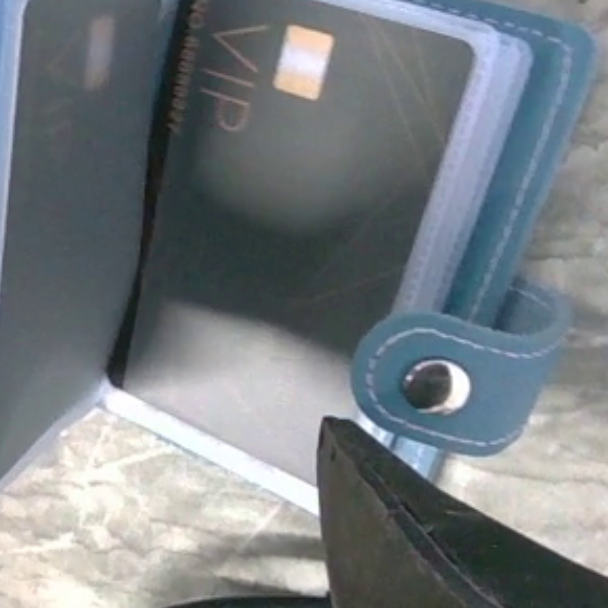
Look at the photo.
Side to side, the width of the dark VIP card at <309, 105> is about 4.8 centimetres.
The longest measurement of the dark VIP card at <309, 105> is around 8.4 centimetres.
Relative to the camera, the blue card holder at <449, 367> sits at a depth of 13.5 centimetres.
